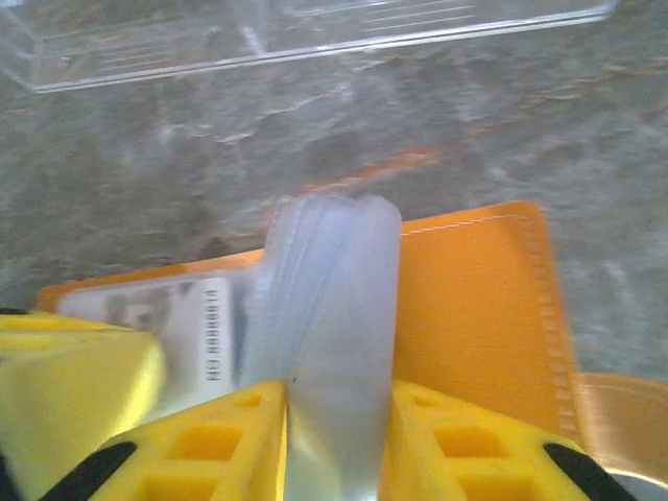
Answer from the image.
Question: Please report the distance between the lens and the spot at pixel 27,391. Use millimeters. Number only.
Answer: 73

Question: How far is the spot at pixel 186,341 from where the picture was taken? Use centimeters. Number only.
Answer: 11.6

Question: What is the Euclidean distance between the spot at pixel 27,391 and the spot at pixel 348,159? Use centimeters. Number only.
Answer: 9.1

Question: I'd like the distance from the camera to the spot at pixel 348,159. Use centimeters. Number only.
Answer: 11.9

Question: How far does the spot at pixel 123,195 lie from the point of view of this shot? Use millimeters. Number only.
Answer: 139

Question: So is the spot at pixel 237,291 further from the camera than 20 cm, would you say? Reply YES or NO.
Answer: NO

